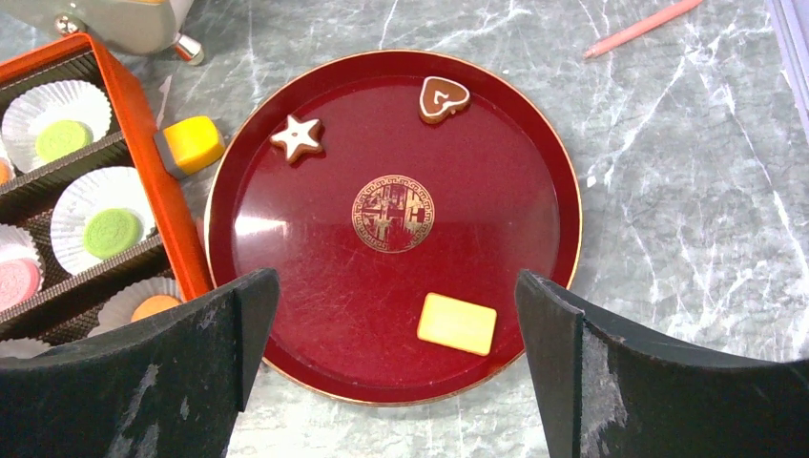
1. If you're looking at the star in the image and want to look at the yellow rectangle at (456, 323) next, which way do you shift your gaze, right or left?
right
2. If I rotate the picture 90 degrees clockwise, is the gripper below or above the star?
below
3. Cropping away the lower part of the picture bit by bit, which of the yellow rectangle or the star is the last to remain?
the star
